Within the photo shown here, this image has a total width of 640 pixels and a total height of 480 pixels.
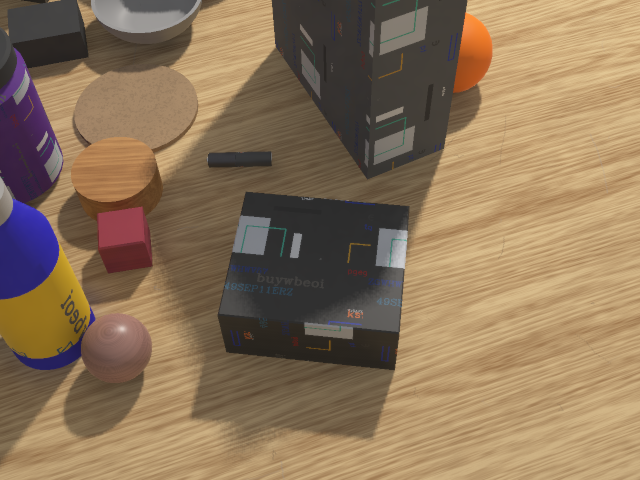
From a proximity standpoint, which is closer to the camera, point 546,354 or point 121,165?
point 546,354

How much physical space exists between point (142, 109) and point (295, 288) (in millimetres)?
220

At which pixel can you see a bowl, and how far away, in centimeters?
[145, 18], 65.8 centimeters

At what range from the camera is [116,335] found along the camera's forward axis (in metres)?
0.45

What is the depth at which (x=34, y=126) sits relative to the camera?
0.52 meters

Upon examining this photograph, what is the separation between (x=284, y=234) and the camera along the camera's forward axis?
1.576 ft

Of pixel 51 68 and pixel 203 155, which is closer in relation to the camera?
pixel 203 155

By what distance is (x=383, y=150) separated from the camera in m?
0.54

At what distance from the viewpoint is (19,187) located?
53.6 centimetres

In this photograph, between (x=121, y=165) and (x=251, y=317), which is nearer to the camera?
(x=251, y=317)

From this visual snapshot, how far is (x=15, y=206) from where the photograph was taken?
405 millimetres

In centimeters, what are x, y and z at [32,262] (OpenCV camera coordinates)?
(-14.5, 1.1, 41.0)

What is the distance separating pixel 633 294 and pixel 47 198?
390 millimetres

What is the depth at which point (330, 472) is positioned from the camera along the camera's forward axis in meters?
0.44

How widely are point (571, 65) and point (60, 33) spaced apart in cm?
38.9

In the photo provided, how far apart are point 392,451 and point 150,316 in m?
0.17

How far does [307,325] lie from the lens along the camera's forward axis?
1.467ft

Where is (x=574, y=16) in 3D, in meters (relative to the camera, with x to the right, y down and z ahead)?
(0.205, -0.180, 0.656)
